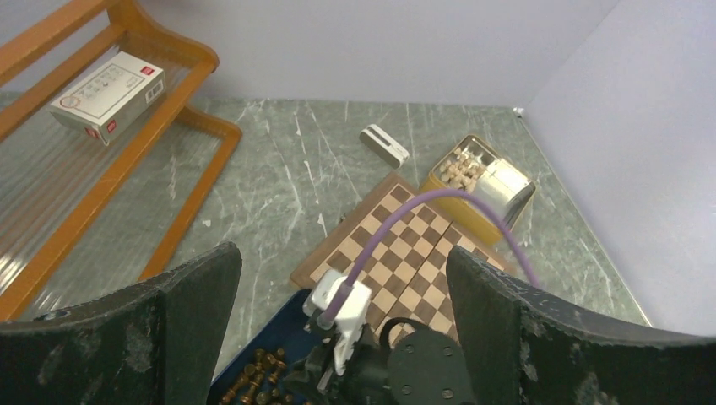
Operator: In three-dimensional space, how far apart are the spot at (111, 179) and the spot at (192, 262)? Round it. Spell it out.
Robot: Thirty-four centimetres
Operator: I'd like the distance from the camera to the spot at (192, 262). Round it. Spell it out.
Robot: Twelve centimetres
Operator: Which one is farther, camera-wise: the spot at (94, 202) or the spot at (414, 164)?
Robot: The spot at (414, 164)
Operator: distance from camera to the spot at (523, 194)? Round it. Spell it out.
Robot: Seventy-seven centimetres
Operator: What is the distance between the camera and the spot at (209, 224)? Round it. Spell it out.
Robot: Fifty-five centimetres
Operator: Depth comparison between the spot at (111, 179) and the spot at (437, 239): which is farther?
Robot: The spot at (437, 239)
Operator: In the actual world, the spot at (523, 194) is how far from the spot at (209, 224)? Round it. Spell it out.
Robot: Sixty-two centimetres
